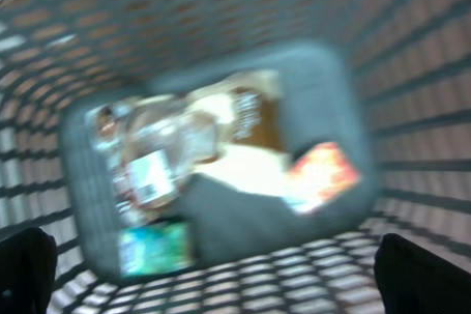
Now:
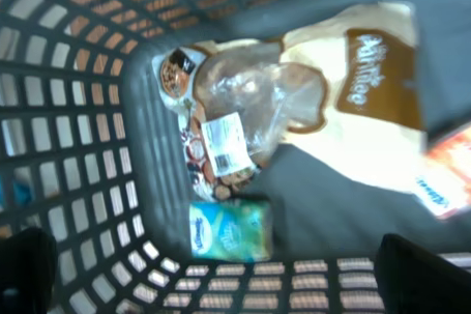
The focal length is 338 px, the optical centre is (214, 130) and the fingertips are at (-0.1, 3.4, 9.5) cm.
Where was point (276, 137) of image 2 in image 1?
[188, 167]
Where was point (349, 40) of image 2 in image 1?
[235, 95]
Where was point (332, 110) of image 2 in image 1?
[227, 143]
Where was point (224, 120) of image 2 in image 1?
[148, 157]
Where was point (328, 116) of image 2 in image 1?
[224, 148]
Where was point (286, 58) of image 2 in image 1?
[192, 108]
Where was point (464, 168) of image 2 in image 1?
[316, 178]
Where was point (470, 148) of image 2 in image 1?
[318, 164]
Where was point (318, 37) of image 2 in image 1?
[214, 94]
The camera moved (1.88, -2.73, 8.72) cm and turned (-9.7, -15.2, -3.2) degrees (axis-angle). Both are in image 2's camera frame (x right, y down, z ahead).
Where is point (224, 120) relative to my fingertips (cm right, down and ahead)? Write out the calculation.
Same point in image 1: (148, 157)
Lens distortion: small
With the camera's turn undone = (148, 157) rotated by (9.7, 15.2, 3.2) degrees = (239, 98)
Parallax in y = 98 - 120 = -22 px
Pixels from centre = 98 - 130 = -32 px
Depth = (focal length * move down - pixels from centre * move ahead) / parallax = (338 * (-2.73) - (-32) * 8.72) / (-22) = (-922.74 - (-279.04)) / (-22) = -643.7 / (-22) = 29.3 cm
Right of the camera = (x - centre x) * depth / focal length = (224 - 214) * 29.3 / 338 = 0.9 cm
Down from the camera = (y - centre y) * depth / focal length = (120 - 130) * 29.3 / 338 = -0.9 cm
From the fingertips = (right, down, depth) - fingertips = (0.9, -0.9, 29.3) - (-0.1, 3.4, 9.5) = (1.0, -4.3, 19.8) cm
If I closed now, would that point be between the fingertips? no
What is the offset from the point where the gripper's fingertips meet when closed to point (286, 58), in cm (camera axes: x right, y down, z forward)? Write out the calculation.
Same point in image 1: (192, 108)
Lens distortion: small
With the camera's turn undone = (192, 108) rotated by (9.7, 15.2, 3.2) degrees = (286, 49)
Parallax in y = 49 - 58 = -9 px, too small to triangulate
Estimated depth ~ 27.3 cm
Right of the camera = (x - centre x) * depth / focal length = (286 - 214) * 27.3 / 338 = 5.8 cm
Down from the camera = (y - centre y) * depth / focal length = (58 - 130) * 27.3 / 338 = -5.8 cm
From the fingertips = (right, down, depth) - fingertips = (5.8, -5.8, 27.3) - (-0.1, 3.4, 9.5) = (5.9, -9.2, 17.8) cm
If I closed now, would that point be between the fingertips? no
